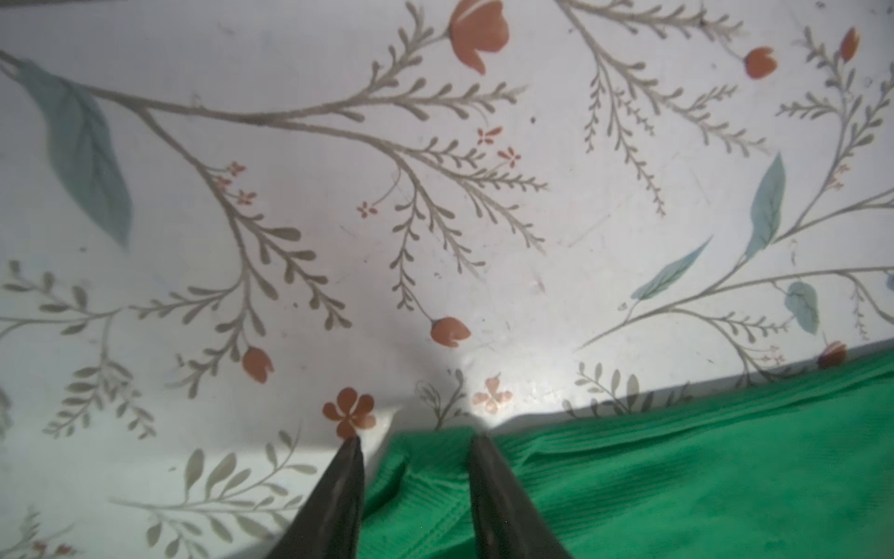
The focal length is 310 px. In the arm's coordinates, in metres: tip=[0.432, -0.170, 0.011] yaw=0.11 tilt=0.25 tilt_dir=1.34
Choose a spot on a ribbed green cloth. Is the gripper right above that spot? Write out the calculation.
Ribbed green cloth: pixel (759, 472)
Spot straight below the gripper: (417, 444)
Gap right in the picture ~ 0.129 m
Gap up in the picture ~ -0.024 m
Picture right, in the arm's axes = (cos(yaw), sin(yaw)) = (cos(0.11), sin(0.11)) = (0.994, 0.110)
Picture up, in the arm's axes = (-sin(yaw), cos(yaw)) = (-0.110, 0.994)
Move = gap right * picture right + gap up * picture up = 0.129 * (0.994, 0.110) + (-0.024) * (-0.110, 0.994) = (0.131, -0.010) m
Target = tip + move = (0.432, -0.170) + (0.131, -0.010) = (0.563, -0.180) m
Length of the move = sqrt(0.131**2 + (-0.010)**2) = 0.131 m
Lined up (within 0.02 m)? 0.131 >= 0.02, so no
